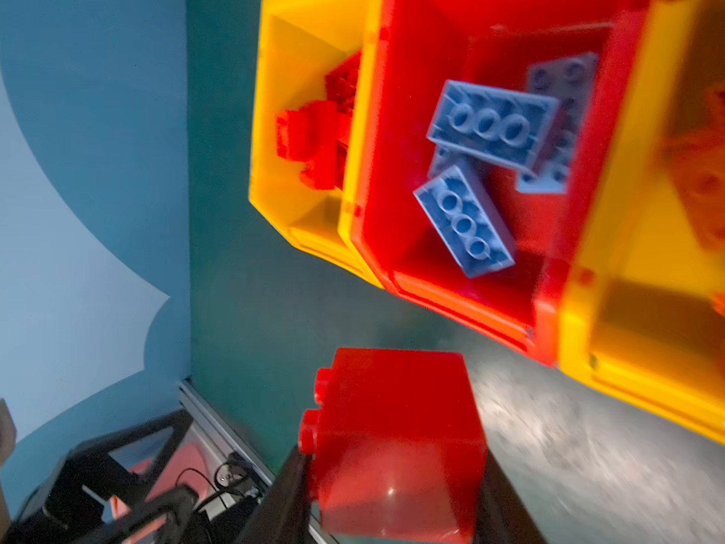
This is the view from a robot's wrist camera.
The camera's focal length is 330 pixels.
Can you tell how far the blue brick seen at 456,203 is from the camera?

19.8 centimeters

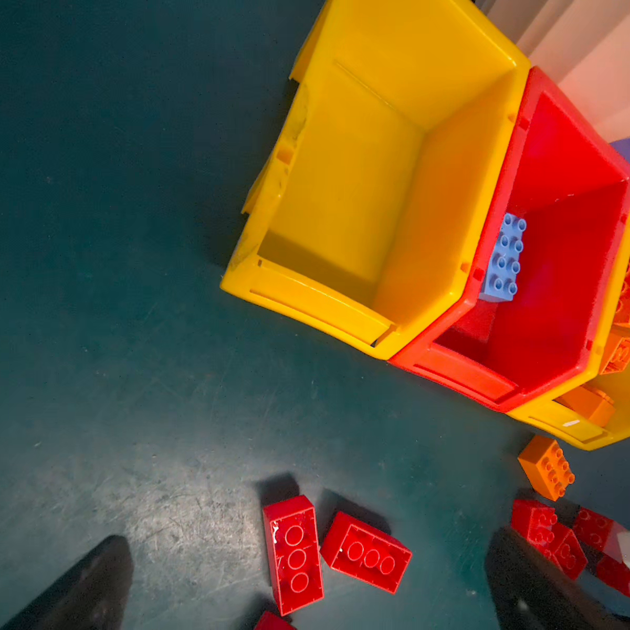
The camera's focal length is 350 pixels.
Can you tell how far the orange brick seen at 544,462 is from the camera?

32.1 centimeters

